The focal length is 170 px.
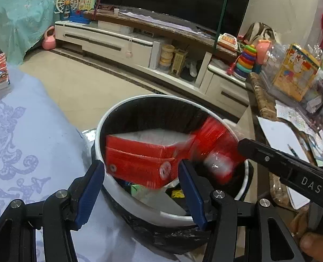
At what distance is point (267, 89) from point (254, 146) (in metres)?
0.584

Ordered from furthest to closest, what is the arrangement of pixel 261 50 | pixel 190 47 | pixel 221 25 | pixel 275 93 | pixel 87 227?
pixel 190 47
pixel 221 25
pixel 261 50
pixel 275 93
pixel 87 227

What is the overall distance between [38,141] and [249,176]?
10.75 inches

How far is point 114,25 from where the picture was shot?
1.055 m

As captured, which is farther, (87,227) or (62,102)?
(62,102)

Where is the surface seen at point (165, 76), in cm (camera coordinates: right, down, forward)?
(3.9, -39.0, 114.7)

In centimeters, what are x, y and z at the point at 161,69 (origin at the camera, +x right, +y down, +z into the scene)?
(0.8, -45.4, 118.0)

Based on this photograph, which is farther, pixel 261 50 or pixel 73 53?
pixel 73 53

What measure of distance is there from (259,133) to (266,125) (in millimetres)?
30

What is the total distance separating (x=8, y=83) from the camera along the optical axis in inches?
8.09

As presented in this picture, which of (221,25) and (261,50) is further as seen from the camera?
(221,25)

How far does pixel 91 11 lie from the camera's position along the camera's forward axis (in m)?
1.055

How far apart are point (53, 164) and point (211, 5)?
120.6 cm

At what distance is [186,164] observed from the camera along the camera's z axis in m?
0.111

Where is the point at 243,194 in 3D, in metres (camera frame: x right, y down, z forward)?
(0.095, 0.072, 0.161)

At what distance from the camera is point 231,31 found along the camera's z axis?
91.5 centimetres

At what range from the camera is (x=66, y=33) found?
120.1cm

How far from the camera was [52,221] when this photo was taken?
0.173ft

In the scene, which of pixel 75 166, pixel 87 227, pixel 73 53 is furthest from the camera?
pixel 73 53

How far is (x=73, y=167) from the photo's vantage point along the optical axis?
162mm

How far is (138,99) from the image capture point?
0.801ft

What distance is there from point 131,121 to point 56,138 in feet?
0.389

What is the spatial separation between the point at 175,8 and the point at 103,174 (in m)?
1.252
